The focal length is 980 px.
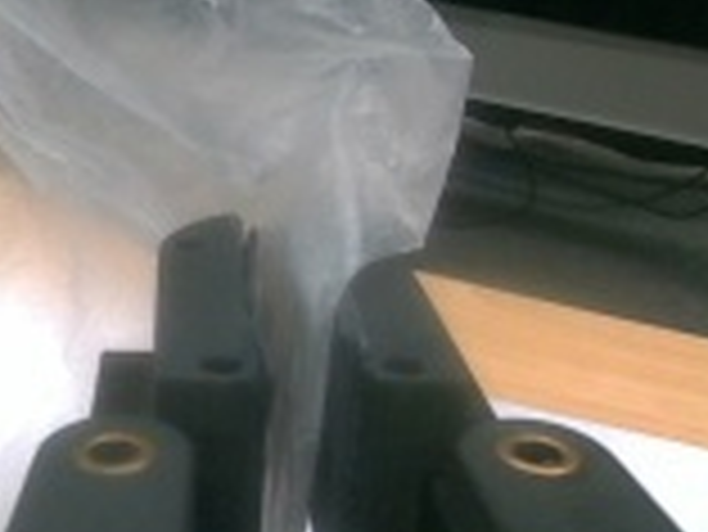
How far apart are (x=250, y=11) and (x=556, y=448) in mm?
53

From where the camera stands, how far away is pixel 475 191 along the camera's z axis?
189.4 cm

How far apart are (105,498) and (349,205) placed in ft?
0.14

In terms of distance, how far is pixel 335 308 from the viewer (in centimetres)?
9.0

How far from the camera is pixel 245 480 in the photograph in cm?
7.6

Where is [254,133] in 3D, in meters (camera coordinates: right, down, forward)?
(-0.010, -0.014, 0.100)

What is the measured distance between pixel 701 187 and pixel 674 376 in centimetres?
165.5

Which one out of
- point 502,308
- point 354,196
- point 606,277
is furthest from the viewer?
point 606,277

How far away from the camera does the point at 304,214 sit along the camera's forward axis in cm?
9.8

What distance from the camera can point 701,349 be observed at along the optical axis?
1.364ft

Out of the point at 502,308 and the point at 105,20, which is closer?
the point at 105,20

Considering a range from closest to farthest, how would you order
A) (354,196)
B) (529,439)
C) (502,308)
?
(529,439)
(354,196)
(502,308)

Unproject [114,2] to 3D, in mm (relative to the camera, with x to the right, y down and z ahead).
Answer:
(-25, -28, 100)

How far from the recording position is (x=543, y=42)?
5.323 ft

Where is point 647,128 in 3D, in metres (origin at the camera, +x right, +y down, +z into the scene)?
(0.460, -0.221, 1.671)

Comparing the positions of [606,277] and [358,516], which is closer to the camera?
[358,516]

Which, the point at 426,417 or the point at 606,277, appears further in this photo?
the point at 606,277

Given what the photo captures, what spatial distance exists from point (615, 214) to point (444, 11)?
0.53 m

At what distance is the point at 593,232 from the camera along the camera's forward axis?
183.1cm

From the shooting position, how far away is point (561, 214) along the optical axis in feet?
6.12

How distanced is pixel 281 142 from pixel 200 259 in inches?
0.60

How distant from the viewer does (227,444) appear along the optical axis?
0.246ft

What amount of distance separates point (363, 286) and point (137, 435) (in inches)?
1.15
